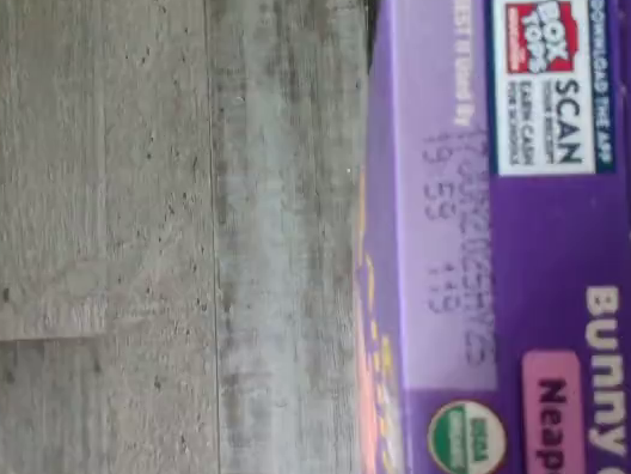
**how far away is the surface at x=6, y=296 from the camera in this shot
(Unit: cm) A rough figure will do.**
38 cm

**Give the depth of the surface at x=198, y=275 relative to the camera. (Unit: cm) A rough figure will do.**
38 cm

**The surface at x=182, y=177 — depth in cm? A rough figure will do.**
38 cm

